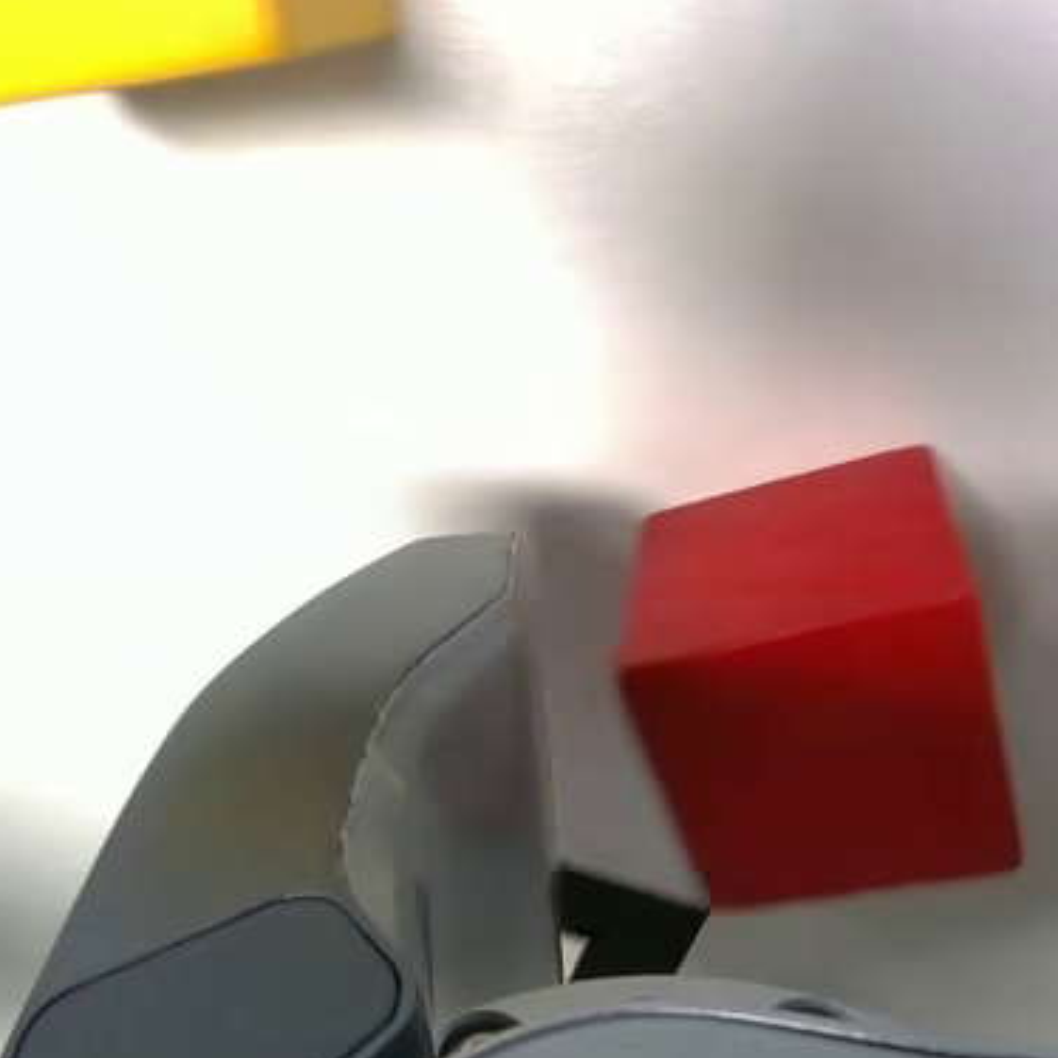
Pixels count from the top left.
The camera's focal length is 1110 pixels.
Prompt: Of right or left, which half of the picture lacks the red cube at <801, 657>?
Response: Left.

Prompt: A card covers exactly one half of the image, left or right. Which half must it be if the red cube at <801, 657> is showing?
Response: Left.

